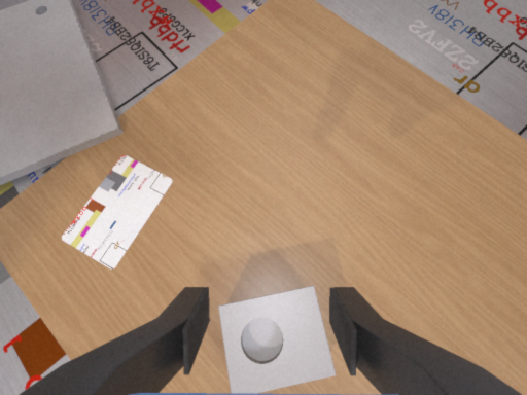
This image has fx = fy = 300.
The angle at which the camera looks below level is 71 degrees.
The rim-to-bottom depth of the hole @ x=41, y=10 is 0.7cm.
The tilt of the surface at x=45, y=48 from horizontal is 0 degrees.
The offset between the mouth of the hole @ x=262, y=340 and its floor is 0.8cm.
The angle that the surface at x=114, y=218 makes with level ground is 0 degrees.
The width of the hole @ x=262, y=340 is 2.6cm.
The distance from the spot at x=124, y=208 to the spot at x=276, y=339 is 16.1cm.
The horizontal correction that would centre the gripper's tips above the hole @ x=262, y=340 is 2.3cm.
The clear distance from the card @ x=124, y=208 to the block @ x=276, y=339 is 9.1cm.
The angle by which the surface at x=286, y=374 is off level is 0 degrees.
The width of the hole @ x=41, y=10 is 1.2cm.
